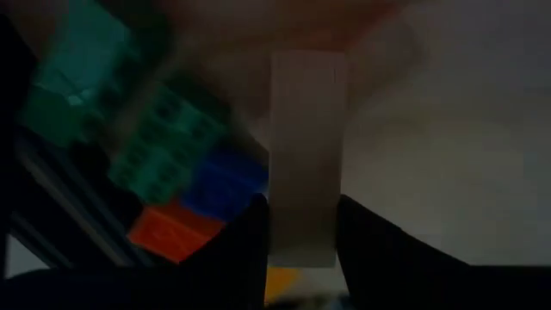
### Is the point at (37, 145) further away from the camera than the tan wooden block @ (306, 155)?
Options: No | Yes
Yes

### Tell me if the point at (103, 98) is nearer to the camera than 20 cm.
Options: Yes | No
Yes

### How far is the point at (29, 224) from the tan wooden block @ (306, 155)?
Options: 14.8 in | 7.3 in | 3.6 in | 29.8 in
7.3 in

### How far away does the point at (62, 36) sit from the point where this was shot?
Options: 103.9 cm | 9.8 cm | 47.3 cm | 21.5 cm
9.8 cm

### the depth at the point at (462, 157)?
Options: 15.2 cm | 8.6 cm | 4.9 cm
15.2 cm

